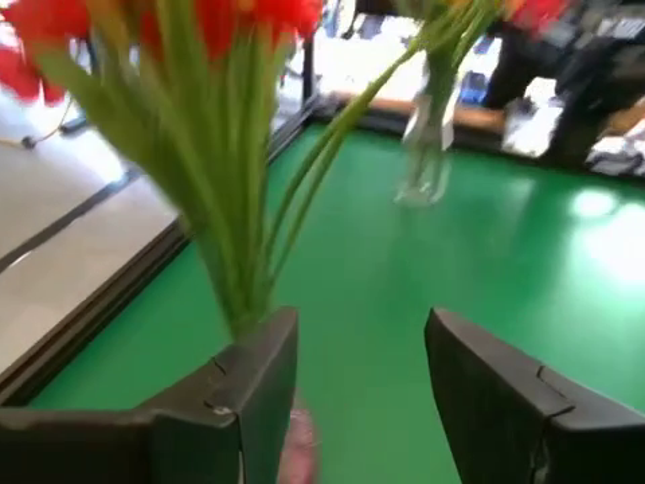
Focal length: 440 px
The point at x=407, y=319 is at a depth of 36 centimetres.
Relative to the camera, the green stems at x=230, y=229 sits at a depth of 17 centimetres.
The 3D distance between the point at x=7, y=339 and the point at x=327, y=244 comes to 142 centimetres.
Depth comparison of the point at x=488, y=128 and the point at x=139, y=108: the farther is the point at x=488, y=128.
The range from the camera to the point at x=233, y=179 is 16 centimetres.
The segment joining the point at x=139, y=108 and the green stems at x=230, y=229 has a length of 5 centimetres.
